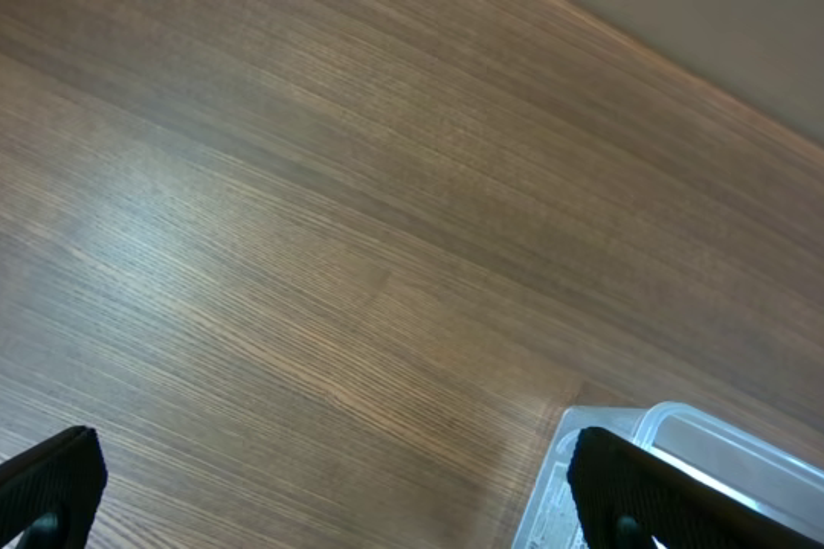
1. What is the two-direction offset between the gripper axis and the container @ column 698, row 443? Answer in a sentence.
The alignment correction needed for the container @ column 698, row 443 in the end effector's frame is 0.265 metres to the right and 0.199 metres down.
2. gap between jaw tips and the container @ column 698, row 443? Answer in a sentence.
The straight-line distance between the gripper tips and the container @ column 698, row 443 is 0.389 metres.
